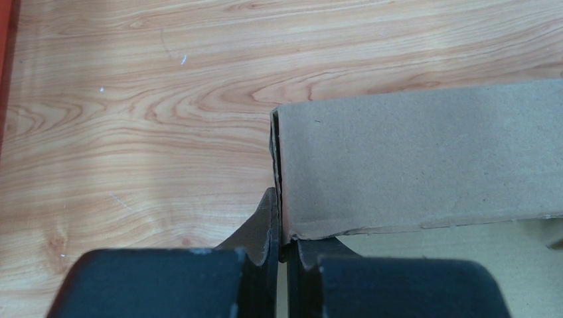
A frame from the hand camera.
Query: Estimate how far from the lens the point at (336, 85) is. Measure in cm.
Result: 19.7 cm
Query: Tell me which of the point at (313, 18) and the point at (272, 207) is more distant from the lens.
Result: the point at (313, 18)
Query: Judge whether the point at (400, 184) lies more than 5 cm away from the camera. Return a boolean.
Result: true
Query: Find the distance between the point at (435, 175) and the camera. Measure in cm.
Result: 9.3 cm
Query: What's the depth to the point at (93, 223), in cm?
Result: 19.7 cm
